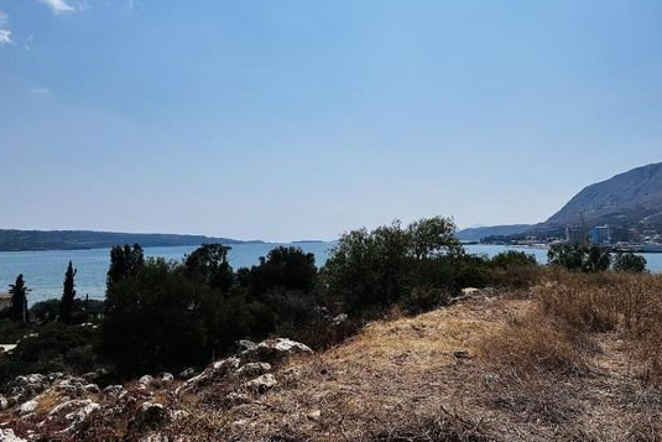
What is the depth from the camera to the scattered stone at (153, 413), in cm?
564.8
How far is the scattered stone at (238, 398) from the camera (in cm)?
618.0
